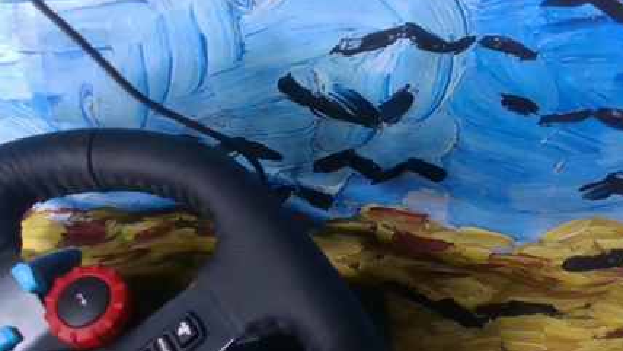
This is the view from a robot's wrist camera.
From the lens, pixel (422, 121) is about 34.1 cm away.
Seen from the camera, pixel (283, 60) lies at a depth of 33.5 cm.
The depth at pixel (271, 143) is 35.8 cm.
In this image, the depth of pixel (390, 163) is roughly 35.4 cm.
Measured point to point, pixel (271, 143) and pixel (147, 35) are 8.1 cm apart.
Measured from the camera, pixel (606, 238) is 35.1 cm away.
